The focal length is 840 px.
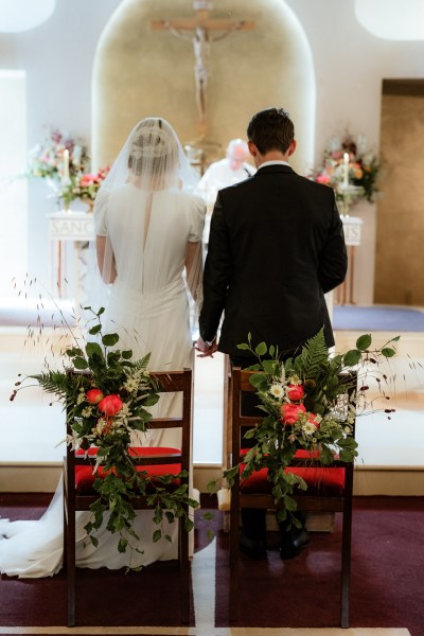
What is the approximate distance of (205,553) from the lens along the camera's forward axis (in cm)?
348

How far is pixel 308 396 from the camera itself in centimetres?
275

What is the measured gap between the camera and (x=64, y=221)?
7.45 metres

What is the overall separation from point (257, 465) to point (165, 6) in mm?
8427

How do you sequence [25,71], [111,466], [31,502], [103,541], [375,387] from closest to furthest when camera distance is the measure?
[111,466] → [103,541] → [31,502] → [375,387] → [25,71]

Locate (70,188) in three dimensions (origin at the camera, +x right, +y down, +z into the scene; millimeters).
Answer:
(-1255, -1151, 7473)

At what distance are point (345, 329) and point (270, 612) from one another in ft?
16.3

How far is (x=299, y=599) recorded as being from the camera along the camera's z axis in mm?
3068

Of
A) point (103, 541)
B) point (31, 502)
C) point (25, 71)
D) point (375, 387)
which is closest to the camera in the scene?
point (103, 541)

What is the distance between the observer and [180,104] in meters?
10.1

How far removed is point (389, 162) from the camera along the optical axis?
33.9ft

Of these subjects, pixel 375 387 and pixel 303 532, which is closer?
pixel 303 532

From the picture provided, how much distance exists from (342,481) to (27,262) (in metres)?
8.02

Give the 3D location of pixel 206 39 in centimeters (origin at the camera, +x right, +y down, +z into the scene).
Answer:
(-7, -319, 966)

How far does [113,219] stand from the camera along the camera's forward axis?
333cm

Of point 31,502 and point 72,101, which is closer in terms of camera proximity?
point 31,502

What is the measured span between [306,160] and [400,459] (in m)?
6.29

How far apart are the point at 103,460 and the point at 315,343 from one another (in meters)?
0.79

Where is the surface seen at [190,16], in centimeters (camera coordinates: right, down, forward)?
(-26, -360, 1006)

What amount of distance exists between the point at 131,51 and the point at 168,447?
7.74m

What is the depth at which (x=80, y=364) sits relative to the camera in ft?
9.12

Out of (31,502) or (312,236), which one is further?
(31,502)

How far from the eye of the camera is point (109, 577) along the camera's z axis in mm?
3250
